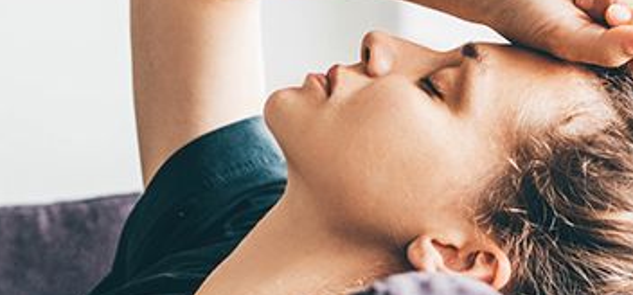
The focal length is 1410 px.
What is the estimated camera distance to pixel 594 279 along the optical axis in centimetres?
109

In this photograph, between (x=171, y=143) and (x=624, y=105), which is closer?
(x=624, y=105)

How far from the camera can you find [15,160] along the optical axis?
3.17m

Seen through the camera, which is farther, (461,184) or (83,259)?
(83,259)

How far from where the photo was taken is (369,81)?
1.20 metres

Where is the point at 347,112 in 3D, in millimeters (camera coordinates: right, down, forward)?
(26, -29, 1174)

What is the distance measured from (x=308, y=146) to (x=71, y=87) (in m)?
2.05

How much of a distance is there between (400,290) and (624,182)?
46cm

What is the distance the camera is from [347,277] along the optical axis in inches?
45.3

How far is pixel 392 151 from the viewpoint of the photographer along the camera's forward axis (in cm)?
114

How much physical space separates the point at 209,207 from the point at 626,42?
457 millimetres

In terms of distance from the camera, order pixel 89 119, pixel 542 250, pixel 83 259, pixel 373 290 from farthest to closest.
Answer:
pixel 89 119 > pixel 83 259 > pixel 542 250 > pixel 373 290

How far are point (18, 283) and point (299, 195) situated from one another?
34 cm

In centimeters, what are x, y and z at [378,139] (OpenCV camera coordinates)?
(5, -1, 115)

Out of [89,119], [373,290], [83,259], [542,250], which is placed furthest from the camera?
[89,119]

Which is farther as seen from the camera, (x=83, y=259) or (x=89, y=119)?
(x=89, y=119)

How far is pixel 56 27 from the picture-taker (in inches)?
123

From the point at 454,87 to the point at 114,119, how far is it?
2063 millimetres

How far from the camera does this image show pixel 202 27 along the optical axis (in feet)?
4.73

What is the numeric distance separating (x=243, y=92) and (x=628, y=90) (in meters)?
0.43

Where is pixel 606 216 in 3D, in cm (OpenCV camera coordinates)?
(22, 5, 111)

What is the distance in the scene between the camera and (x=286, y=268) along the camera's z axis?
115cm

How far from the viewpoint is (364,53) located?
1258mm
